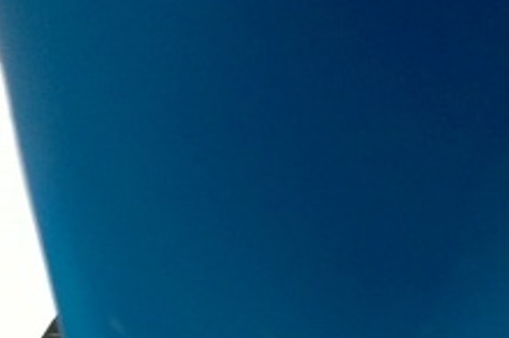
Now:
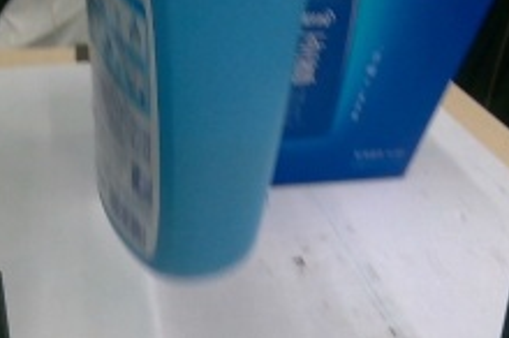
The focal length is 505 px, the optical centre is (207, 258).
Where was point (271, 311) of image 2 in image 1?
out of view
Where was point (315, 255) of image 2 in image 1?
hidden
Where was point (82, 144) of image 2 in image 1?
hidden
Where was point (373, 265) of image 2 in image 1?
out of view
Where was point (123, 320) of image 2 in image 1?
out of view
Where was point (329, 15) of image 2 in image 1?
out of view
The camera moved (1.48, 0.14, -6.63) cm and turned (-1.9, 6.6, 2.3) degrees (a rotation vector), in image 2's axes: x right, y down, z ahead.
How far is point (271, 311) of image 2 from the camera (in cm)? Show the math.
In image 1: out of view, so can't triangulate
Estimated depth ≈ 31.1 cm
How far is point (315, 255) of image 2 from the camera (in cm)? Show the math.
In image 1: hidden, so can't triangulate
Estimated depth ≈ 35.0 cm
